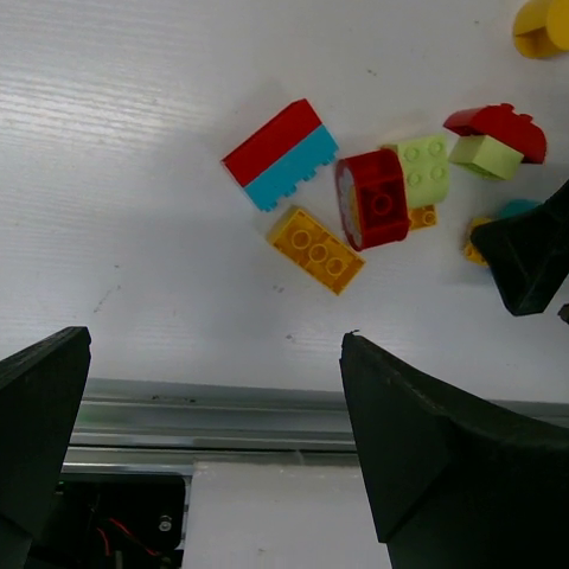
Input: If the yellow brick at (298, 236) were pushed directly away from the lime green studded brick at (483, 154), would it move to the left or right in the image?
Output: left
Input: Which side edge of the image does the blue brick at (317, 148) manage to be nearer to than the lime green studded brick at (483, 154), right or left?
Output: left
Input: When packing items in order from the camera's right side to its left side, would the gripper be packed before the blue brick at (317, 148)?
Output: no
